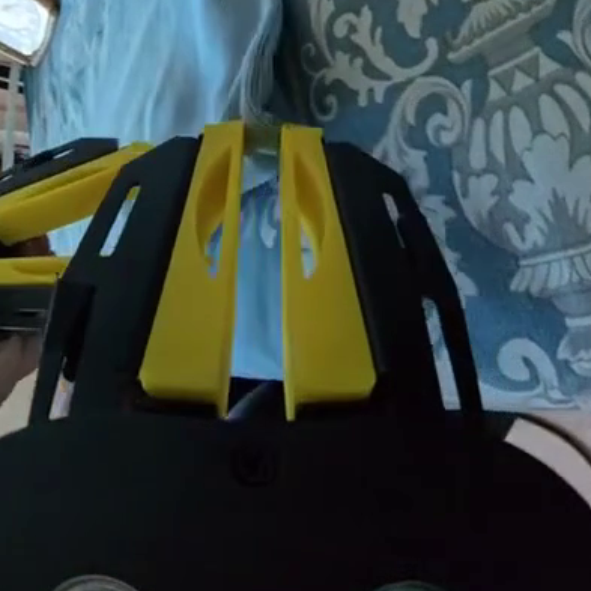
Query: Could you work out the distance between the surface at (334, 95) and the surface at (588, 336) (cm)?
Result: Straight line: 18.6 cm.
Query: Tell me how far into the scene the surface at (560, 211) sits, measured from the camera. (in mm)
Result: Roughly 148 mm.
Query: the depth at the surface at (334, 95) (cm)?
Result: It's about 23.2 cm away.
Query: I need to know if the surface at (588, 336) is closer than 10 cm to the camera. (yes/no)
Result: no
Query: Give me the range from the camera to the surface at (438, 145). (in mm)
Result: Roughly 186 mm from the viewpoint.
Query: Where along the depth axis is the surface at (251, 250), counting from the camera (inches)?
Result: I'd estimate 11.7 in.
